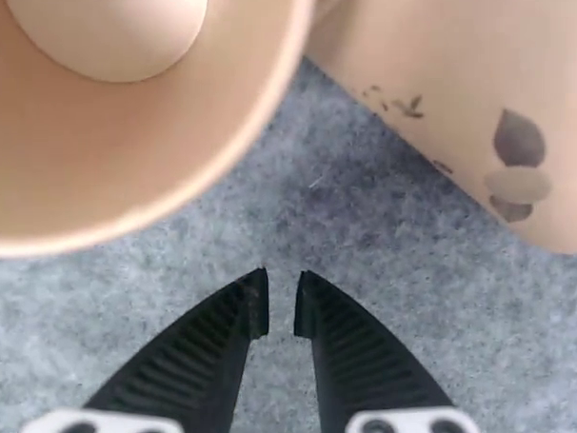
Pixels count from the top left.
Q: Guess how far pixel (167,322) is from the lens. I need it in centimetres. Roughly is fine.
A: 14 centimetres
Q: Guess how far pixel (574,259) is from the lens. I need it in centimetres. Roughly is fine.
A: 15 centimetres
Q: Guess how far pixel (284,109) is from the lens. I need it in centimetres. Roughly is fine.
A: 13 centimetres
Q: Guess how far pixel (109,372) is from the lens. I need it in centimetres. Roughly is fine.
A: 15 centimetres
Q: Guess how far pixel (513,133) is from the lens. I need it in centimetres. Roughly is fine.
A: 8 centimetres
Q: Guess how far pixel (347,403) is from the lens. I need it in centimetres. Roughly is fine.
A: 8 centimetres
